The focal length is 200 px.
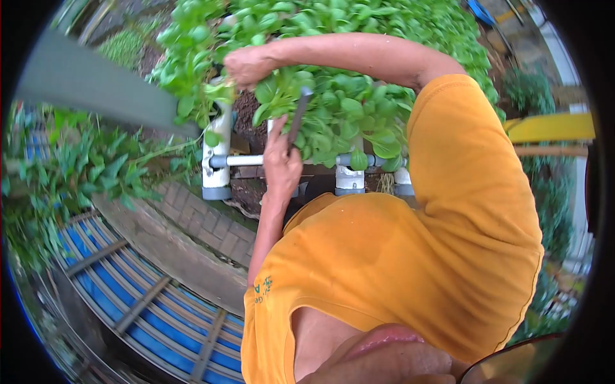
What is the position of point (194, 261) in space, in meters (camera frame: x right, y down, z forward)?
(-0.915, 0.638, 1.438)

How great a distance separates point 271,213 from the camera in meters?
0.359

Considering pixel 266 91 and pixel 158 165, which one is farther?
pixel 158 165

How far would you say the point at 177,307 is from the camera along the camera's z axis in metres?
1.158

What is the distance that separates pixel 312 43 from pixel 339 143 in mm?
233

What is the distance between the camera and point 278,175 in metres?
0.342

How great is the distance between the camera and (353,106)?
327mm

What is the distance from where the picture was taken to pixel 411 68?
0.525ft

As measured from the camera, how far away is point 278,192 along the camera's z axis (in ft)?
1.158

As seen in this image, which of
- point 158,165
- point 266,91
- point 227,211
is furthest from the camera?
point 227,211

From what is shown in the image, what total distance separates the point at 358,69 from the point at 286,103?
223mm

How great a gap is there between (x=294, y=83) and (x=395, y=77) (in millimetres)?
211

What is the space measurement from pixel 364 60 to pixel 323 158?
0.844ft

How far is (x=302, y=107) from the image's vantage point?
0.279 meters

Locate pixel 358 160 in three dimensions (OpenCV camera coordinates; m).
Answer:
(0.129, -0.061, 0.421)

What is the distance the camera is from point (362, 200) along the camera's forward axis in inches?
10.16

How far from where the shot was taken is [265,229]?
0.363m

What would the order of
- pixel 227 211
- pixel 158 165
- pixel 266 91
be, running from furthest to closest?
pixel 227 211, pixel 158 165, pixel 266 91

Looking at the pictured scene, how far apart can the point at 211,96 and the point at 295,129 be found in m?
0.178

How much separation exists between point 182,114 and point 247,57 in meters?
0.211

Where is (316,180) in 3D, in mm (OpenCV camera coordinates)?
(60, -29, 730)
